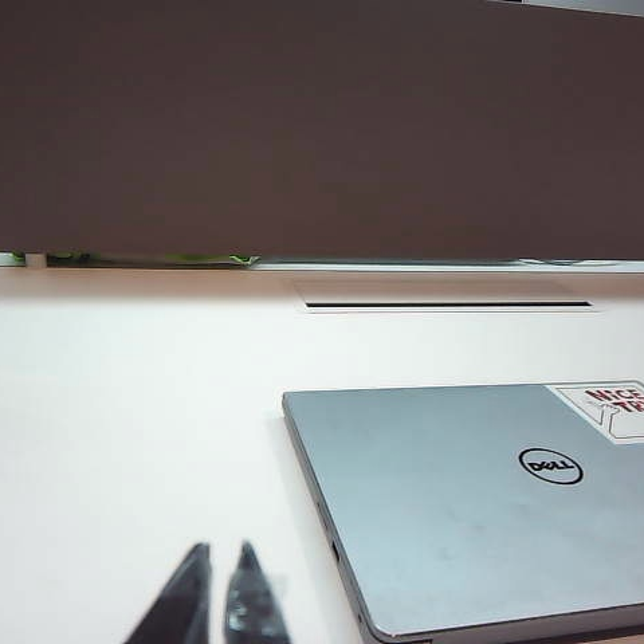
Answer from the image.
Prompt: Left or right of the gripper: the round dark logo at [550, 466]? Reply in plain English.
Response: From what I can see, right.

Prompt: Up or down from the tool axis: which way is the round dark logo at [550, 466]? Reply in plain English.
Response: Move the gripper down.

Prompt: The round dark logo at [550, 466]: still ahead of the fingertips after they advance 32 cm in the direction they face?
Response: No.

